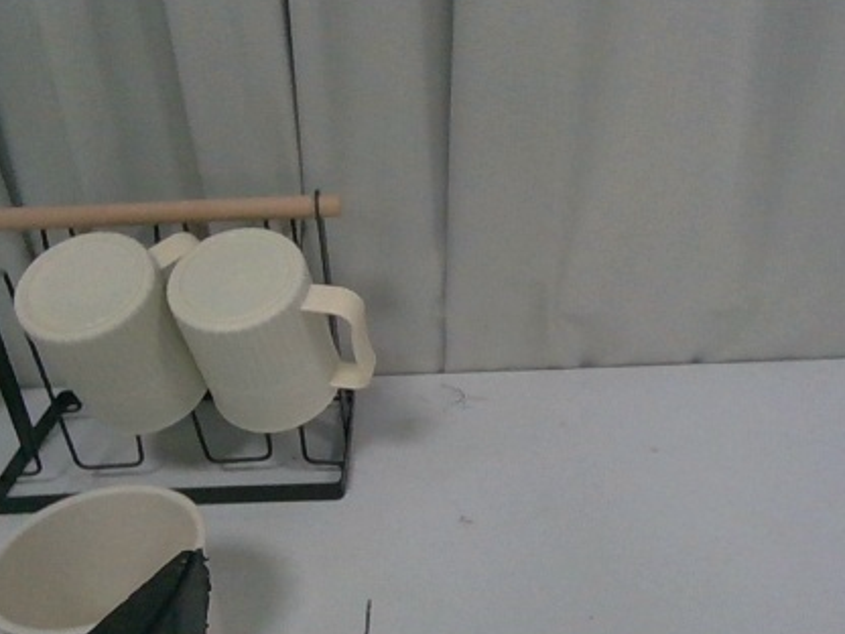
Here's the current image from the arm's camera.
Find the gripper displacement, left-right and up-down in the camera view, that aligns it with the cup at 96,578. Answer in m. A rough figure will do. Left: 0.18 m and down: 0.21 m.
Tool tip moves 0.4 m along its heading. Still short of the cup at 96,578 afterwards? Nope.
